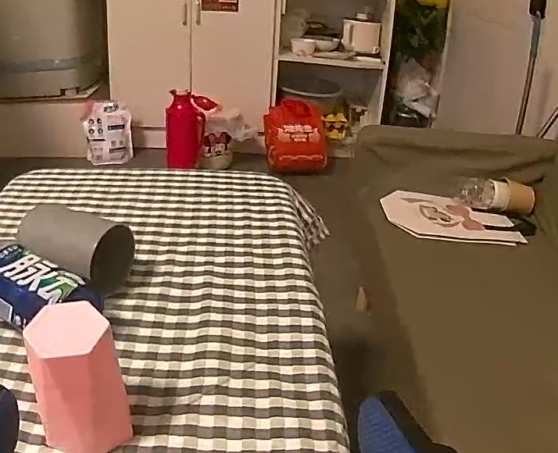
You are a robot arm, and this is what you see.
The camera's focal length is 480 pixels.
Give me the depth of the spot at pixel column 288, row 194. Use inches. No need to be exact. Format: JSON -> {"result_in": 25}
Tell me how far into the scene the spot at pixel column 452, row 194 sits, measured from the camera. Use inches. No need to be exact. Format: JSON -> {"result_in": 46}
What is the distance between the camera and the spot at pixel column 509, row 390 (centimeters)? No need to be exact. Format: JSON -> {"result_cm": 64}
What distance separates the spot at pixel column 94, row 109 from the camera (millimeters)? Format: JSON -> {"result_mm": 1829}
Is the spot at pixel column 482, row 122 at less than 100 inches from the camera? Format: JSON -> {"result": true}
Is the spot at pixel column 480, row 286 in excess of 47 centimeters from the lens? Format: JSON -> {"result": true}
